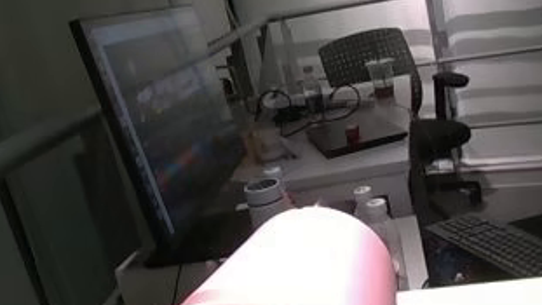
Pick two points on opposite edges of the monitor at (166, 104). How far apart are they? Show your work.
Real size ≈ 35.0 cm
Opposite edges: (131, 14), (206, 207)
Apparent size = √((206 − 131)² + (207 − 14)²) = 207 px
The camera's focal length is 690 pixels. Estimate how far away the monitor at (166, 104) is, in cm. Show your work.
Distance = focal length × real size / apparent size = 690 × 35.0 / 207 = 116.7 cm
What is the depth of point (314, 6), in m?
3.32
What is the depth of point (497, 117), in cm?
331.9
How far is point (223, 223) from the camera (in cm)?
136.8
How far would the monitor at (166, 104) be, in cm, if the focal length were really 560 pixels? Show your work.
Distance = focal length × real size / apparent size = 560 × 35.0 / 207 = 94.7 cm
